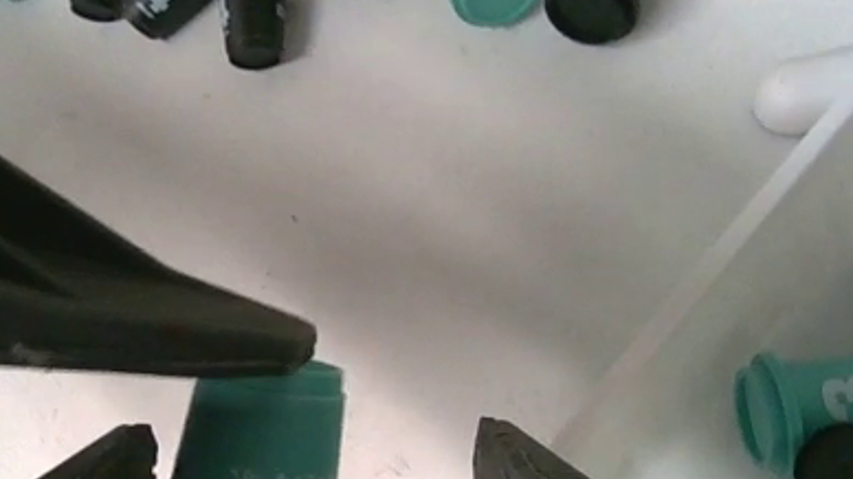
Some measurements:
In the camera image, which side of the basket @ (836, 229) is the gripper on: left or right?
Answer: left
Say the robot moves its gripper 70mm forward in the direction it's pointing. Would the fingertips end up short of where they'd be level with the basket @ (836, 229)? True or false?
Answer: true
